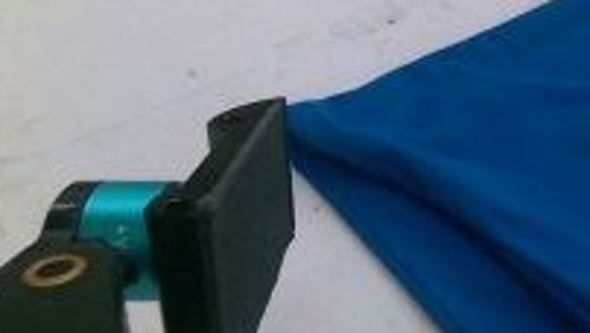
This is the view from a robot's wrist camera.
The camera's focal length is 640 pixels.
**Pixel (159,270) or pixel (483,109): which one is farther away from the camera?**
Pixel (483,109).

**closer one? pixel (51,30) / pixel (427,176)**
Pixel (427,176).

**Tell me the distance between the camera and pixel (354,68). (Unit: centimeters) Spell it out.**
Twenty-seven centimetres.

